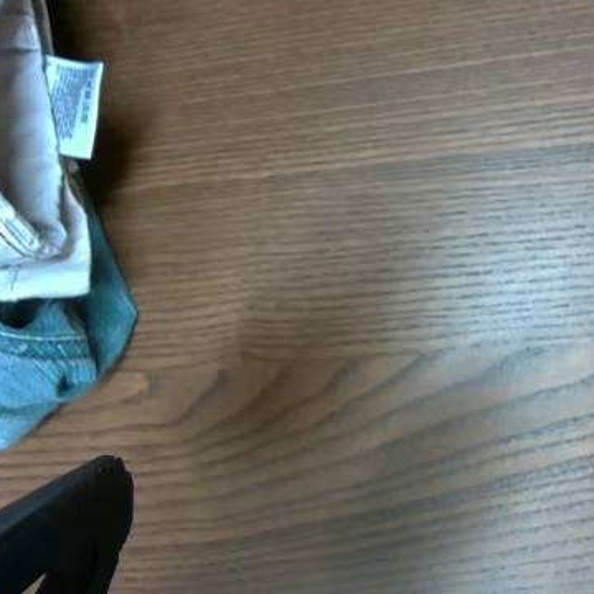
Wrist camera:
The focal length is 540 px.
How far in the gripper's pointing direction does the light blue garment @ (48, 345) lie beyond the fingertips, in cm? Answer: The approach depth from the fingertips to the light blue garment @ (48, 345) is about 11 centimetres.
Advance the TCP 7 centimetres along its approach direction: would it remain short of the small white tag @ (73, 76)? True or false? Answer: True.
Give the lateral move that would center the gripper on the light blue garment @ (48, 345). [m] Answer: To line the gripper up with the light blue garment @ (48, 345), it needs to move 0.13 metres to the left.
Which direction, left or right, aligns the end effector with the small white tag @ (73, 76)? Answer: To reach the small white tag @ (73, 76), the hand has to go left.
